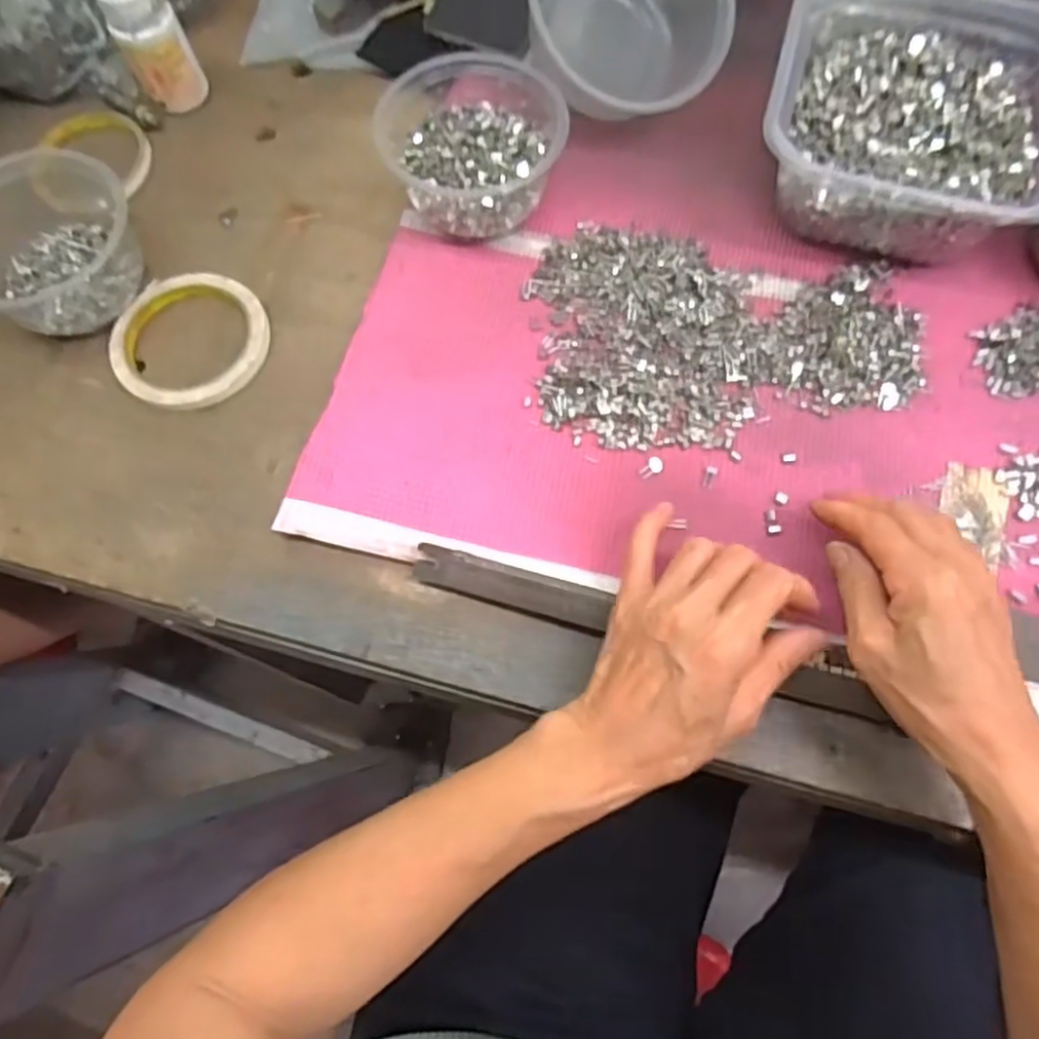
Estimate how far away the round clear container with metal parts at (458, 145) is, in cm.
47.2
